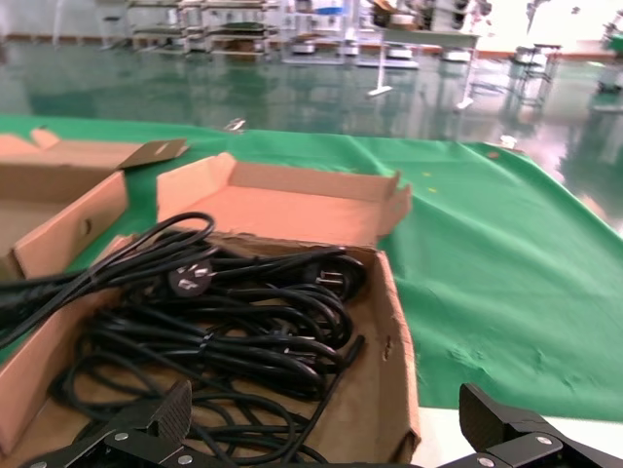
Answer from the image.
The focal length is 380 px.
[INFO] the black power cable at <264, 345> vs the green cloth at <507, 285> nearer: The black power cable
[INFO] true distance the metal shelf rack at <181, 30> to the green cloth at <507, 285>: 224.3 inches
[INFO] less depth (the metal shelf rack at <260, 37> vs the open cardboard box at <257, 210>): The open cardboard box
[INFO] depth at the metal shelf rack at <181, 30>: 195.9 inches
